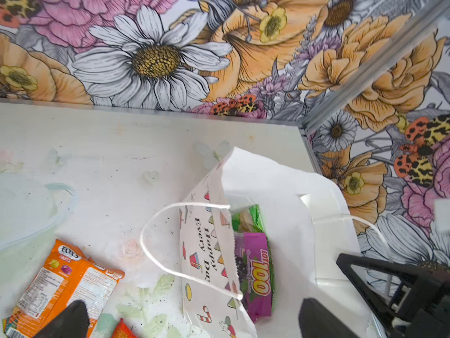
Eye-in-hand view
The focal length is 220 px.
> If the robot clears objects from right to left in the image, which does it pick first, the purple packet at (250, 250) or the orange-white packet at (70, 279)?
The purple packet.
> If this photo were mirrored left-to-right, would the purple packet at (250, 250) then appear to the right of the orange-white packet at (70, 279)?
No.
